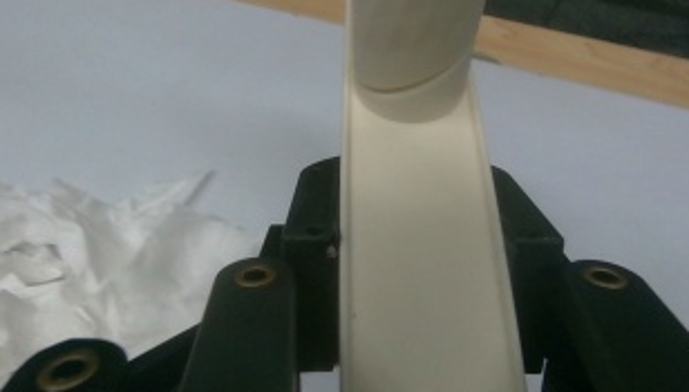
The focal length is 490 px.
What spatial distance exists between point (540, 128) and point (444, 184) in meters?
0.26

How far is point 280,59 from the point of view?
361 millimetres

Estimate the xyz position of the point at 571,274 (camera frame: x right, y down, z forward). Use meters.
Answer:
(0.033, 0.011, 0.070)

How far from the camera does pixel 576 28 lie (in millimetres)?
1482

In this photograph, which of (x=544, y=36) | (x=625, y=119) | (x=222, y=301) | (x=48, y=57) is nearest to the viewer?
(x=222, y=301)

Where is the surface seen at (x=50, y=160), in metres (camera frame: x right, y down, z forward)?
(-0.179, -0.022, 0.297)

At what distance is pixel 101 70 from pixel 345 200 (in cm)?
33.5

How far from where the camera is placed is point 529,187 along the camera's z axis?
283 mm

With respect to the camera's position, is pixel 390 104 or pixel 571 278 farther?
pixel 390 104

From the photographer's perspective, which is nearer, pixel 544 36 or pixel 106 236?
pixel 106 236

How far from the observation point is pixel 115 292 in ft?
0.72

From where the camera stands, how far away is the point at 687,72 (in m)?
0.38

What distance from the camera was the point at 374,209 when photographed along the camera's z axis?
84 mm

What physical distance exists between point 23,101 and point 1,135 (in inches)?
1.29

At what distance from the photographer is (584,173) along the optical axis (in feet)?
0.95

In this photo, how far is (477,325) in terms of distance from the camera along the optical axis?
7.2 centimetres

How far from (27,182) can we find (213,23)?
18.6 cm

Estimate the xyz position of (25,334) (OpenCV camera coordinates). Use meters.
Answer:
(-0.124, 0.054, 0.193)

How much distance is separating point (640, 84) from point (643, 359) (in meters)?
0.39

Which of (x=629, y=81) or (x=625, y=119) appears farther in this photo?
(x=629, y=81)

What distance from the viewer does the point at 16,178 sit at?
28.8 centimetres

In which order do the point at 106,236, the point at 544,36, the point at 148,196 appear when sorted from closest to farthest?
the point at 106,236 < the point at 148,196 < the point at 544,36

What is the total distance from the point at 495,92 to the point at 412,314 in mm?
294
